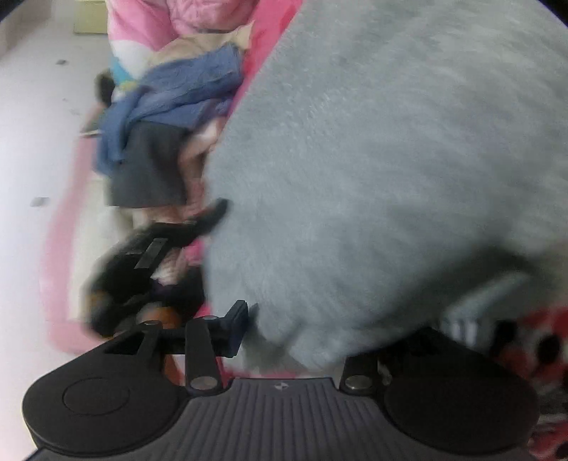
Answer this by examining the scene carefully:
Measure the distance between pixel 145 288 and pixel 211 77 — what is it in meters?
0.351

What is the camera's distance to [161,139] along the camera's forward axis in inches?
13.87

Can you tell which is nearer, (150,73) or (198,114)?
(198,114)

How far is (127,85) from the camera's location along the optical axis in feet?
1.838

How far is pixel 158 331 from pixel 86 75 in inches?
80.95

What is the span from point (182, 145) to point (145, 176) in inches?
2.97

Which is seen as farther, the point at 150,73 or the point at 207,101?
the point at 150,73

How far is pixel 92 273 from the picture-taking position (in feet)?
2.766

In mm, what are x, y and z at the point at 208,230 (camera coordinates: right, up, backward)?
(-60, 11, -211)

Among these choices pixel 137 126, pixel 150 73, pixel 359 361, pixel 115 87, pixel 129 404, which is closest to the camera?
pixel 129 404

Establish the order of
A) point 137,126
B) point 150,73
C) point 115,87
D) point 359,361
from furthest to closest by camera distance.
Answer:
point 115,87 > point 150,73 > point 137,126 > point 359,361

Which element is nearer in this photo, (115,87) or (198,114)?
(198,114)

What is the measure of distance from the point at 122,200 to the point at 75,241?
745mm

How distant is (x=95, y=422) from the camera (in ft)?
0.115

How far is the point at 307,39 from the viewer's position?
0.127 meters

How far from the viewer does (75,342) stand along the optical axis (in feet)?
2.388

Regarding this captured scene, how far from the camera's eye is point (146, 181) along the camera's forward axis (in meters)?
0.369

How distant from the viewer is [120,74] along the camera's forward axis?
0.535 meters

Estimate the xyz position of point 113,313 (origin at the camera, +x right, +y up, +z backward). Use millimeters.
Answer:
(-141, -58, -183)

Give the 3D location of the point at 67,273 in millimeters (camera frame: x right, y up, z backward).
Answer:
(-868, -117, -806)

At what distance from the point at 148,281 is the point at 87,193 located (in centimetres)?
108.8

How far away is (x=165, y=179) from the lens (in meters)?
0.372

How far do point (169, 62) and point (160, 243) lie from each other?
0.491 metres
